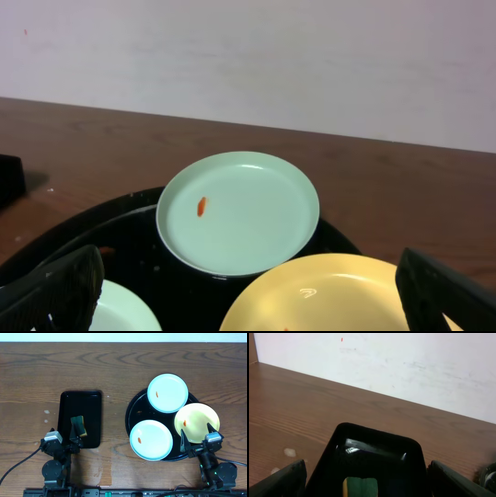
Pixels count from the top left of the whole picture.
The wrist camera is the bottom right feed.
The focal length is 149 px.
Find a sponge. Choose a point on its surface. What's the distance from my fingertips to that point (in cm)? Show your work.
Where the fingertips would meet: pixel (365, 468), depth ≈ 9.5 cm
Sponge: pixel (360, 487), depth ≈ 24.9 cm
Forward = object depth - fingertip depth = 24.9 - 9.5 = 15.4 cm
Right of the fingertips ≈ -1.0 cm
Down from the fingertips ≈ 8.8 cm
Total distance = √(forward² + right² + down²) = √(15.4² + (-1.0)² + 8.8²) = 17.8 cm
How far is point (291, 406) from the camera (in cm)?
41.8
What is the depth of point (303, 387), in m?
0.53
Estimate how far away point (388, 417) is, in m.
0.47
